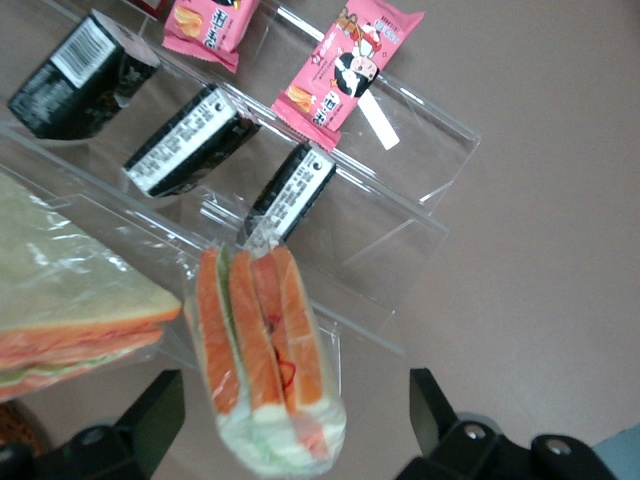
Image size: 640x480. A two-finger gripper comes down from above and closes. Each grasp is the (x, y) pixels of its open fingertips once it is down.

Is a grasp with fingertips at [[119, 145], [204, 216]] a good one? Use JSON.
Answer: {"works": true}

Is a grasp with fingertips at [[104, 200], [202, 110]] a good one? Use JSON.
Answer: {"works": false, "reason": "finger_hits_object"}

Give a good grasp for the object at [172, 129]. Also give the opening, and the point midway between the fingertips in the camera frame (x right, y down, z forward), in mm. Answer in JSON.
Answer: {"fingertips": [[168, 110], [227, 180]], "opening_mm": 56, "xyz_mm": [-81, -60, 246]}

